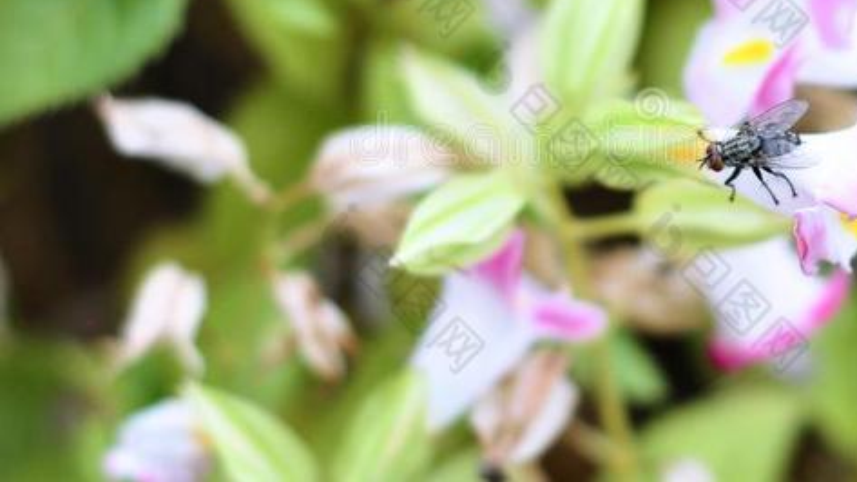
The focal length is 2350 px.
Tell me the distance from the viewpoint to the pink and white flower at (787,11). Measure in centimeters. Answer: That's 21.2 centimeters.
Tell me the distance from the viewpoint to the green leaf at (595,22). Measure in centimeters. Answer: That's 21.6 centimeters.
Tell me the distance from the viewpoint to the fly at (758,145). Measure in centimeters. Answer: That's 19.1 centimeters.
